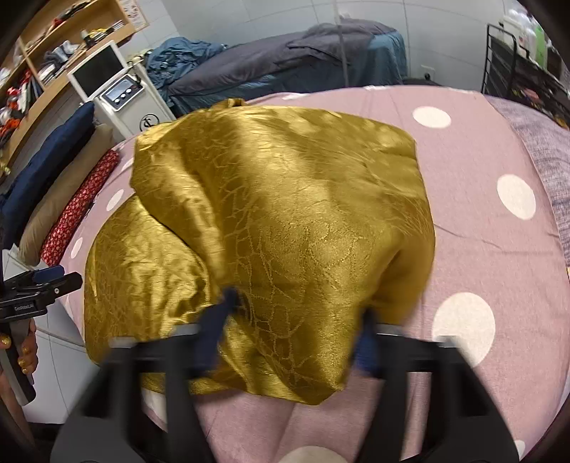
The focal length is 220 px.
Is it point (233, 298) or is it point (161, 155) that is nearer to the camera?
point (233, 298)

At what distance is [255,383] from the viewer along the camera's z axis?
0.393 feet

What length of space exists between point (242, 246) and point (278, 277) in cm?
3.0

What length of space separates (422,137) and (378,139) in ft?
0.380

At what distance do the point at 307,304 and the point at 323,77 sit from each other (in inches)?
34.68

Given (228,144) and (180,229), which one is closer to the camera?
(228,144)

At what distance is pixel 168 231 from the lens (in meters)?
0.235

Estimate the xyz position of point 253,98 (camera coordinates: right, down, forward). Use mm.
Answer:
(-159, -700, 1005)

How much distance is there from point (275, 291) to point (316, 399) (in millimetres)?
64

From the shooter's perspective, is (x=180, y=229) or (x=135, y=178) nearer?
(x=180, y=229)

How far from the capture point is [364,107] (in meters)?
0.333

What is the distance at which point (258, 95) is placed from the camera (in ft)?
3.169

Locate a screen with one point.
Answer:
[118,89]

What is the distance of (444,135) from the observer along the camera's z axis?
231 millimetres

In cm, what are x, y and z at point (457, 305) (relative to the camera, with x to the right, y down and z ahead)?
(14.9, 6.4, 13.4)

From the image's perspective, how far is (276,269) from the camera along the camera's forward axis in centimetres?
10.0

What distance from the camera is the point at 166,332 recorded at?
13.2 cm

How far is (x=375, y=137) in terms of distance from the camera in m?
0.197
